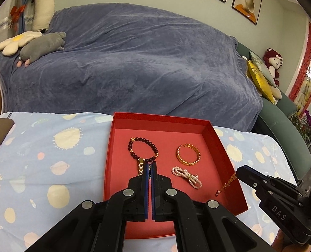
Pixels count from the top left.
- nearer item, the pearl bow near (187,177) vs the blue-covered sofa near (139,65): the pearl bow
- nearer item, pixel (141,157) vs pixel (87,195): pixel (87,195)
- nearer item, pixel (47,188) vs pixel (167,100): pixel (47,188)
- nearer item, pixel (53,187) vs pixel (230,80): pixel (53,187)
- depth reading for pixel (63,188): 0.168 m
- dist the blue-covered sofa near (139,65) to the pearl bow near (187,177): 0.655 m
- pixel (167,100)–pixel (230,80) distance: 0.629 m
